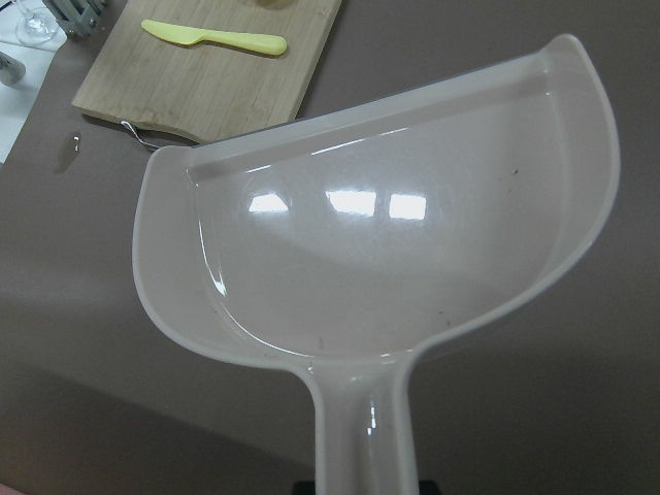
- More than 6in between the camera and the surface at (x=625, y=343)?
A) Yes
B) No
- A
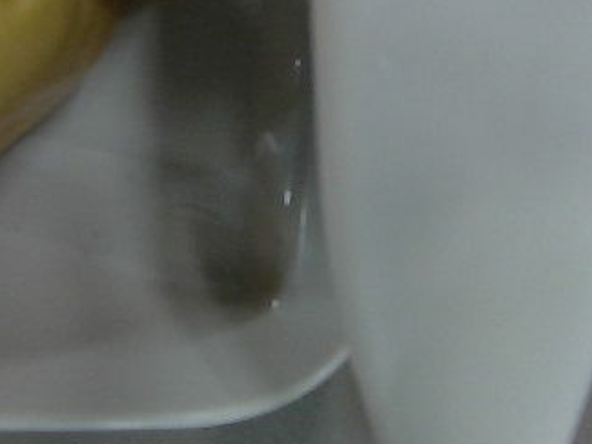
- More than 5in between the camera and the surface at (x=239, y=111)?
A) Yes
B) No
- A
